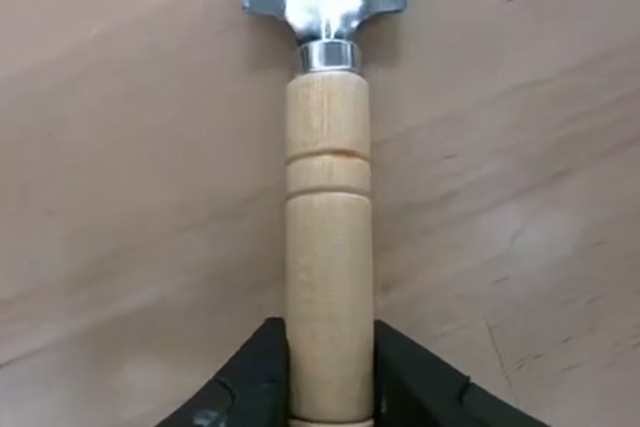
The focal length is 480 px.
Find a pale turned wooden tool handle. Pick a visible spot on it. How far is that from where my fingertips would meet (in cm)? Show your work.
Where the fingertips would meet: pixel (322, 348), depth ~ 11.0 cm
Pale turned wooden tool handle: pixel (328, 210), depth ~ 8.9 cm
Ahead = object depth - fingertip depth = 8.9 - 11.0 = -2.1 cm
Right of the fingertips ~ -0.1 cm
Down from the fingertips ~ -2.9 cm
Distance = sqrt(ahead**2 + right**2 + down**2) = sqrt((-2.1)**2 + (-0.1)**2 + (-2.9)**2) = 3.6 cm
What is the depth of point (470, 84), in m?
0.109
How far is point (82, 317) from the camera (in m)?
0.117
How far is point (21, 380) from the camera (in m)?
0.118
